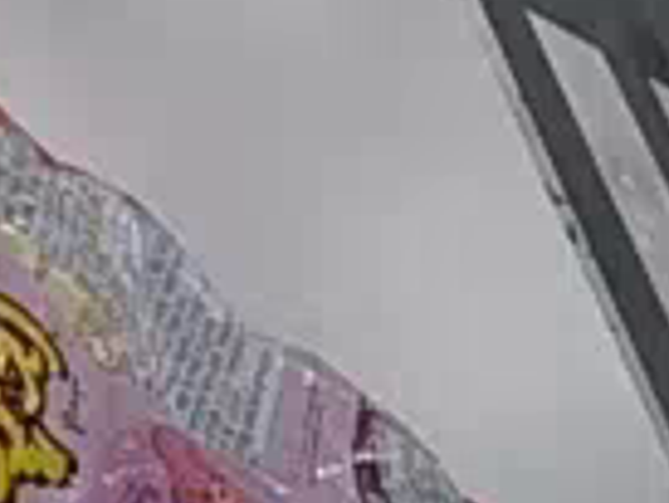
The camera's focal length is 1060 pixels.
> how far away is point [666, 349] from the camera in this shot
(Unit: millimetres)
The camera is 2979 millimetres from point [666, 349].
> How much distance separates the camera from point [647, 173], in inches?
Point [647, 173] sits about 142.3 inches away.
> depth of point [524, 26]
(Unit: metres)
Looks like 3.374 metres.
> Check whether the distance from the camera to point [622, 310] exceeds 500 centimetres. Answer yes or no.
No.
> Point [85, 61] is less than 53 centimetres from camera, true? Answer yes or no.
Yes.
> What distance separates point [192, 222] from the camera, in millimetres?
Depth: 360 millimetres.
